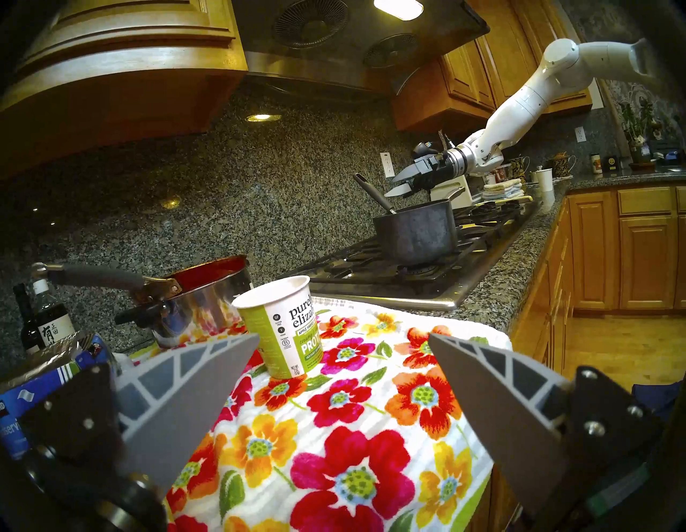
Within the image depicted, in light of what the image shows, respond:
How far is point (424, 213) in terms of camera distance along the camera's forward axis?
1.389 ft

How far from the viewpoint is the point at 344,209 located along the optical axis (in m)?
0.971

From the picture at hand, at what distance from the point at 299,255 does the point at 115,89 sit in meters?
0.615

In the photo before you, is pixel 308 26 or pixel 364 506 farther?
pixel 308 26

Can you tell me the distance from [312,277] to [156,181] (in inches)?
17.55

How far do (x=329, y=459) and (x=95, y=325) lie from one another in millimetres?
610

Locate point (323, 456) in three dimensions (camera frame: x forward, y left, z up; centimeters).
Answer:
(16.4, 1.3, -12.9)

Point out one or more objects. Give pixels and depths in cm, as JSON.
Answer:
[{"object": "cup", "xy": [278, 327], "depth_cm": 25.5}]

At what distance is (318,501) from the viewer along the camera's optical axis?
0.131 m

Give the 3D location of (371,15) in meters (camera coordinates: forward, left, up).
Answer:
(0.619, -0.080, 0.710)

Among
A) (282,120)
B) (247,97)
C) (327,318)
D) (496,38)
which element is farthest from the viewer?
(496,38)

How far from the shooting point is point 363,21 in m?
0.642

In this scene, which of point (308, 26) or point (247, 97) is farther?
point (247, 97)

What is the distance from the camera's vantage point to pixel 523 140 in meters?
1.760

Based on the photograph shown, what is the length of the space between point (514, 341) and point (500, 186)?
1.152 metres

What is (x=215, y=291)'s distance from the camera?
1.272 feet

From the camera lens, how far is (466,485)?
0.528ft

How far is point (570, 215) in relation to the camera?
1304 millimetres
